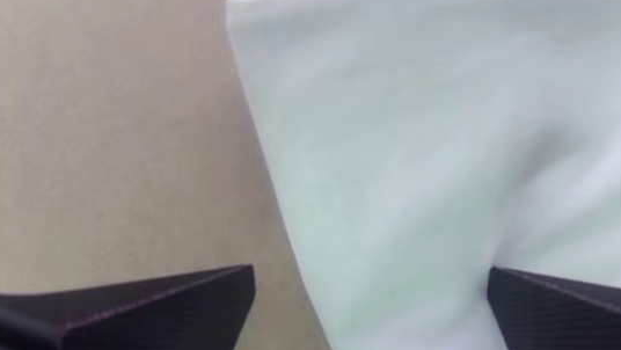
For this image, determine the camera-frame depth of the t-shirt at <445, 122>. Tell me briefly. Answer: About 0.102 m.
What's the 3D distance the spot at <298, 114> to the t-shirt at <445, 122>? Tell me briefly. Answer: I get 0.039 m.
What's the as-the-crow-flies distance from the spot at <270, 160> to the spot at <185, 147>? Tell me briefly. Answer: I'd say 0.041 m.
